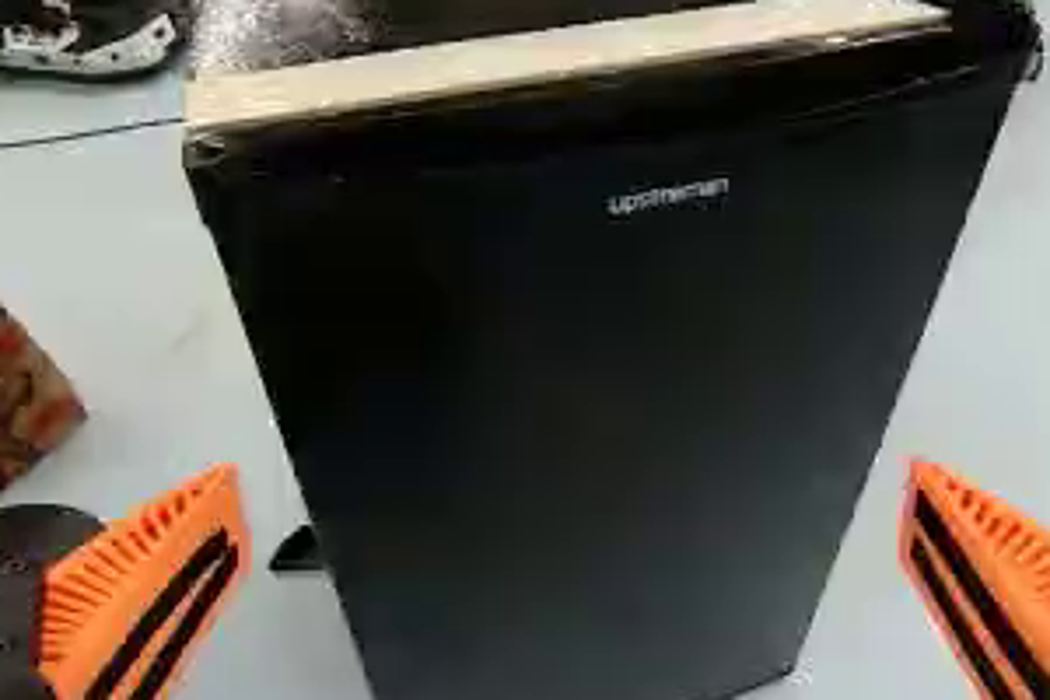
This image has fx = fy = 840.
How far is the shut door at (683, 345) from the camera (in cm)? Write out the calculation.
Real size ≈ 44.1 cm
Edges: (299, 479), (947, 253)
Size in the image = sqrt((947 - 299)^2 + (479 - 253)^2) = 686 px
Distance from the camera = focal length * real size / size in the image = 840 * 44.1 / 686 = 54.0 cm
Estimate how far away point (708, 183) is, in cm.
45.2
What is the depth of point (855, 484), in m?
0.72
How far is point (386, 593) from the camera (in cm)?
59.5
